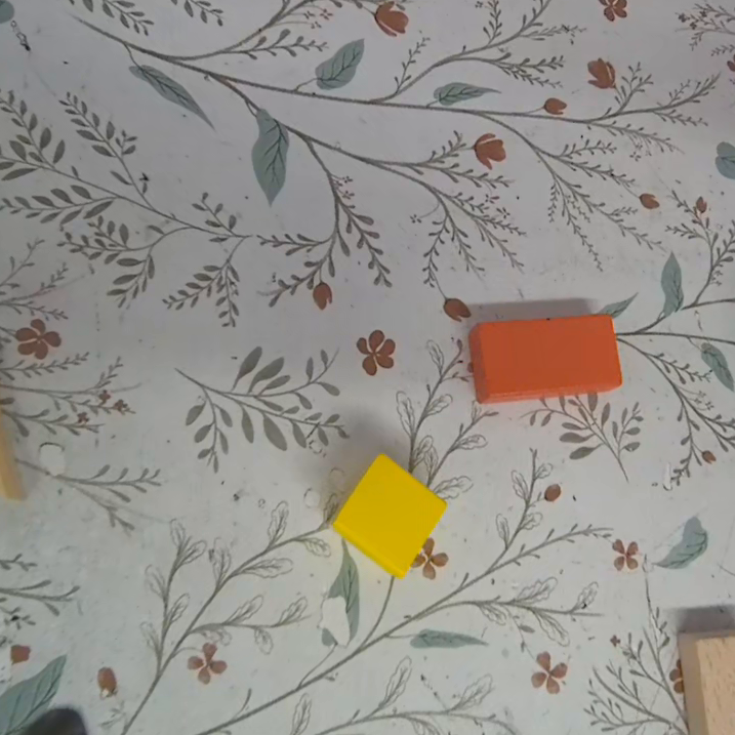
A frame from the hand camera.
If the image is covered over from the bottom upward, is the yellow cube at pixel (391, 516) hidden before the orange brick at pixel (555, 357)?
Yes
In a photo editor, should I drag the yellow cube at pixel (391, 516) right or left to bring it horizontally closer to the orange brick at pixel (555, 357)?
Right
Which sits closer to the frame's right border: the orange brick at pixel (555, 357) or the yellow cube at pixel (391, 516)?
The orange brick
